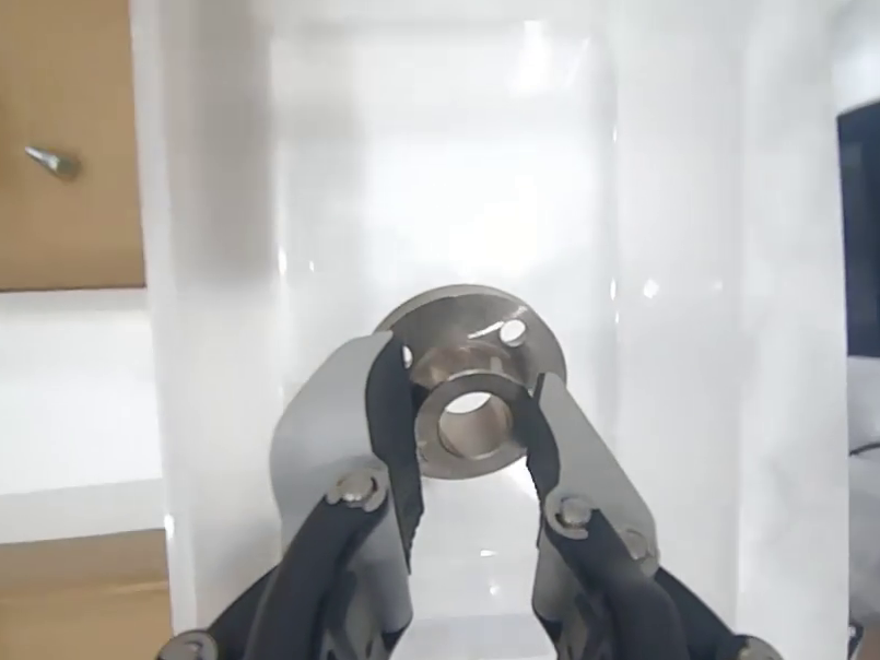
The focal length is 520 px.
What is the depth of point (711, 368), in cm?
28.3
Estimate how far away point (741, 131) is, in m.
0.271
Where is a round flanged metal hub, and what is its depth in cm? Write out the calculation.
Position in the image: (476, 344)
Opposite edges: (453, 287), (508, 464)
Size in the image = sqrt((508 - 453)^2 + (464 - 287)^2) = 185 px
Actual size ≈ 4.9 cm
Distance from the camera = focal length * actual size / size in the image = 520 * 4.9 / 185 = 13.8 cm
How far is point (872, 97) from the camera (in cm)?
50.9
